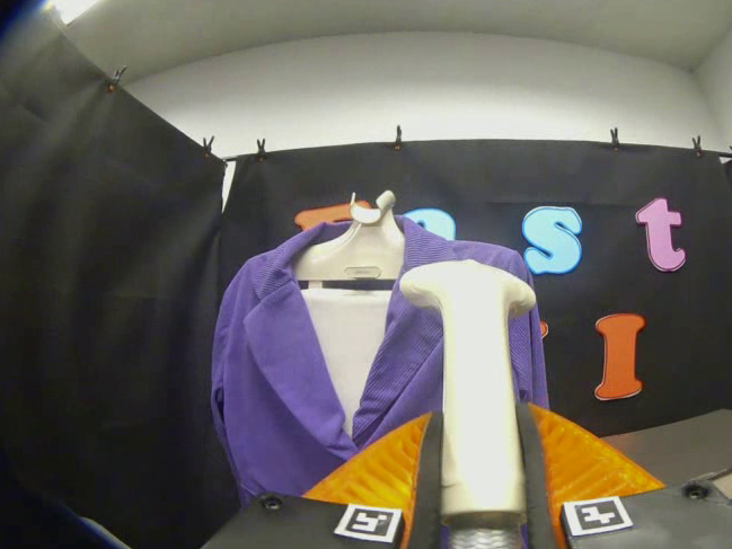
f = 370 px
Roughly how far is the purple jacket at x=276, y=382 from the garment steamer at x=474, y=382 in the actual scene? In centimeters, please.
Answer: About 35.0cm.
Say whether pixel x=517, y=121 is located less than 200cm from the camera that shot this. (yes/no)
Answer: Yes.
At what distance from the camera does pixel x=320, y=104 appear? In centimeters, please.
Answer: About 187.2cm.
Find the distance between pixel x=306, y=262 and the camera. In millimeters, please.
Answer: About 518mm.
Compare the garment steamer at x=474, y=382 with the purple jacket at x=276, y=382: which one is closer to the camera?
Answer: The garment steamer.
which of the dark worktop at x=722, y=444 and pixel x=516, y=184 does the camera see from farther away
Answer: Pixel x=516, y=184.
